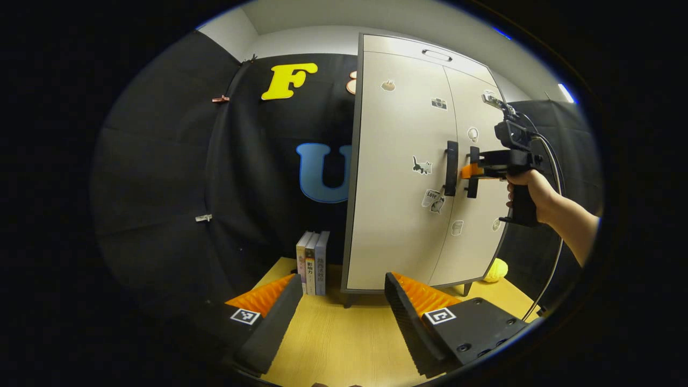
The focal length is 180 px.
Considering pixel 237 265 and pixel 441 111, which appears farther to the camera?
pixel 237 265

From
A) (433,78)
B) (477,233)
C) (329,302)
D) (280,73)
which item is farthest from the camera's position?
(280,73)

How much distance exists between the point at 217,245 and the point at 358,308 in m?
0.833

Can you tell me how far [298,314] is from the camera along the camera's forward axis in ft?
1.406

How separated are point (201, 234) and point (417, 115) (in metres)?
1.077

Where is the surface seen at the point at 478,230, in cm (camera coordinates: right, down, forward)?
(39.9, 11.7, 37.9)

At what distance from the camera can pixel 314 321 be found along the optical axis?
0.401 metres

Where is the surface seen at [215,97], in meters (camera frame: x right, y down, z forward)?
(-0.680, -0.596, 0.586)

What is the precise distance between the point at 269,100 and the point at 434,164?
842mm

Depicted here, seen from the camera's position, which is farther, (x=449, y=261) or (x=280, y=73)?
(x=280, y=73)

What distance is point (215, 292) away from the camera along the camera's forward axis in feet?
2.187

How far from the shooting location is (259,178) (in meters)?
0.778

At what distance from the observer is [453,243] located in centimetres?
39.3

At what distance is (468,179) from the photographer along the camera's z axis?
1.090 ft

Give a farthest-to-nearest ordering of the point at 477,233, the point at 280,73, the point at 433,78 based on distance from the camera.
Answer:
the point at 280,73 > the point at 477,233 > the point at 433,78

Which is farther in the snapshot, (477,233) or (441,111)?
(477,233)

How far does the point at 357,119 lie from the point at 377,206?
23.8 centimetres

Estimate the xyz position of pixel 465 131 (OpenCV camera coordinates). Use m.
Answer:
(0.330, -0.192, 0.345)

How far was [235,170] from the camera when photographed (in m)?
0.752

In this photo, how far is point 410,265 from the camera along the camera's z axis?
0.420 m

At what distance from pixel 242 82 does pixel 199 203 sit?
80.8cm

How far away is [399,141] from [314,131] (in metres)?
0.519

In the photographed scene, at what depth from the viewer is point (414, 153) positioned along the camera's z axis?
1.209 feet
